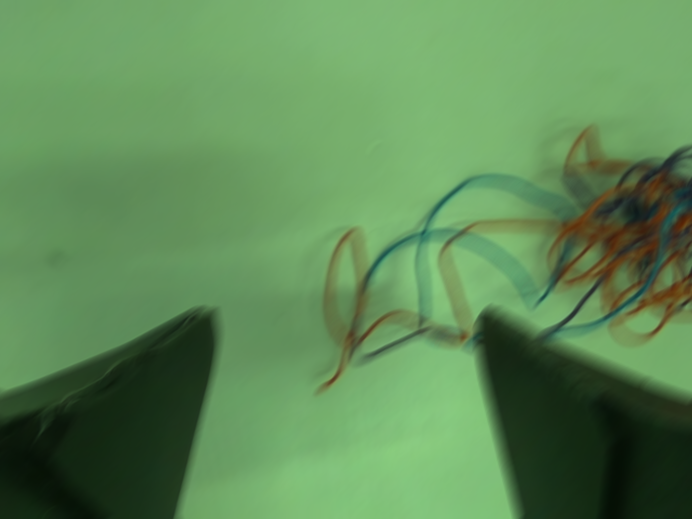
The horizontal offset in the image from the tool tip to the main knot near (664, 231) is 13.9 centimetres right.
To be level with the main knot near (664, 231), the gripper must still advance 6.1 centimetres.
